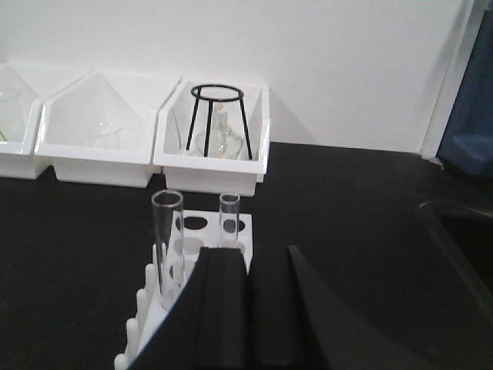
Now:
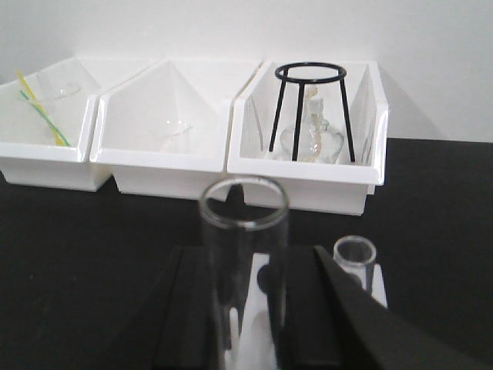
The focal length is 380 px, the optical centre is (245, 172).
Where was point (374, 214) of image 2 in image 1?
[261, 196]
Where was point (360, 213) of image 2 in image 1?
[252, 195]
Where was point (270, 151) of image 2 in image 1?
[187, 149]
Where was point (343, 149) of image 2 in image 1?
[242, 150]
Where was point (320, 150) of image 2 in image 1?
[226, 150]
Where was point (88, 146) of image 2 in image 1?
[33, 141]
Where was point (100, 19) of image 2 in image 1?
[36, 32]
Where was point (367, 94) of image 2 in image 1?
[260, 110]
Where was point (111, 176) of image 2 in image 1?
[49, 166]
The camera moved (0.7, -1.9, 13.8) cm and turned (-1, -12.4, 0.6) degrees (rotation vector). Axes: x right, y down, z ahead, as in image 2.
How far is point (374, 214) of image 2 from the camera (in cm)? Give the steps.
In image 1: (261, 196)
Lens distortion: small
With the camera's turn undone = (261, 196) rotated by (1, 12.4, -0.6) degrees = (346, 189)
Shift in x = 346 - 374 = -28 px
Pixels from centre = 346 - 245 = 101 px
Depth = (focal length × move right - pixels from centre × move ahead) / shift = (380 × 0.7 - 101 × 13.8) / (-28) = (266 - 1393.8) / (-28) = -1127.8 / (-28) = 40.3 cm
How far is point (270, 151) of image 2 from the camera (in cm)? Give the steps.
In image 1: (187, 149)
Lens distortion: small
With the camera's turn undone = (187, 149) rotated by (1, 12.4, -0.6) degrees = (269, 143)
Shift in y = 143 - 151 = -8 px, too small to triangulate
Estimated depth ≈ 51.8 cm
